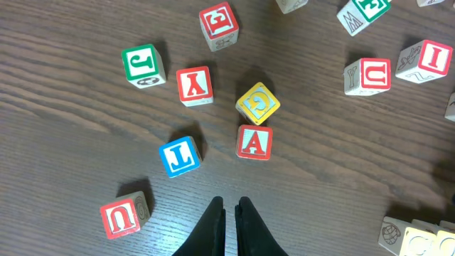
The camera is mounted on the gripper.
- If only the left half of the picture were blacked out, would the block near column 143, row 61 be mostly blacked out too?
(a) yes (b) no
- a
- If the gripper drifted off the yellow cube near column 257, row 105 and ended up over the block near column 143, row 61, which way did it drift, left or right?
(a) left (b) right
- a
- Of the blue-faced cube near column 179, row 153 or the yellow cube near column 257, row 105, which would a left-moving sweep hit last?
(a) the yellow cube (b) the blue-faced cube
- b
